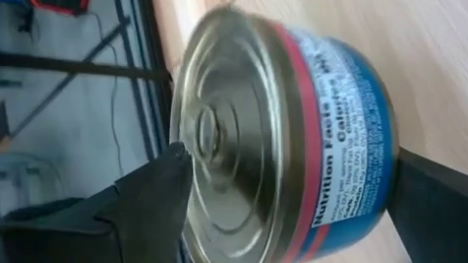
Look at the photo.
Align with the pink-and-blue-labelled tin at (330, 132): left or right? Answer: right
